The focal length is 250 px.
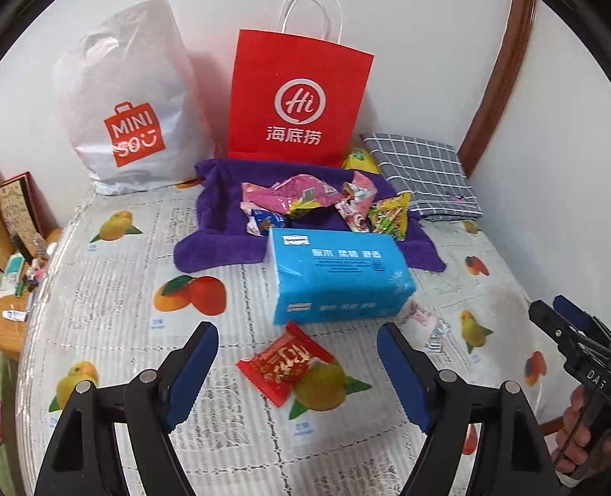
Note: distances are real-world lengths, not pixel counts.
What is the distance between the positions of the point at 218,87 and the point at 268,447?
0.55 m

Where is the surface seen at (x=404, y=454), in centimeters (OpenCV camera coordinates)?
(9.8, 19.6, 16.2)

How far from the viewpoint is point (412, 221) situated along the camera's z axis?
0.39 meters

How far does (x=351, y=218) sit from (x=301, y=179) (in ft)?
0.32

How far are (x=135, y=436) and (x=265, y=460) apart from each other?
6.54 inches

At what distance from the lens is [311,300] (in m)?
0.23

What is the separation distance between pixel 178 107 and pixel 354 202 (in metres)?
0.30

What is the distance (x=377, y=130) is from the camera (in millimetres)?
544

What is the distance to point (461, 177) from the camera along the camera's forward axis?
0.60 m

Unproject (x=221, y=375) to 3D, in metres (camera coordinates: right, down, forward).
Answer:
(-0.076, 0.115, 0.194)

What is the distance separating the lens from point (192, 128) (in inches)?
12.88

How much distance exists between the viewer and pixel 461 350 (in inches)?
10.27

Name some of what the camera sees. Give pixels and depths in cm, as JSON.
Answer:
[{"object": "white plastic bag", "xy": [132, 113], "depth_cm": 25.5}, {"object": "purple cloth", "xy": [221, 238], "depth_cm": 26.7}, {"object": "red snack packet", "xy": [286, 362], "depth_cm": 19.8}, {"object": "red paper bag", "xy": [298, 105], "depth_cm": 36.3}, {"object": "blue tissue pack", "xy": [338, 275], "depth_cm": 23.4}]

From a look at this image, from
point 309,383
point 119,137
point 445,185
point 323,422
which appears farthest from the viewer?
point 445,185

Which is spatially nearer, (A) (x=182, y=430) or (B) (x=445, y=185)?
(A) (x=182, y=430)

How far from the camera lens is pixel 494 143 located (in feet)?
1.79

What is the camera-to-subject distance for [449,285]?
1.141ft

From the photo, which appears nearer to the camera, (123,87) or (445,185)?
(123,87)
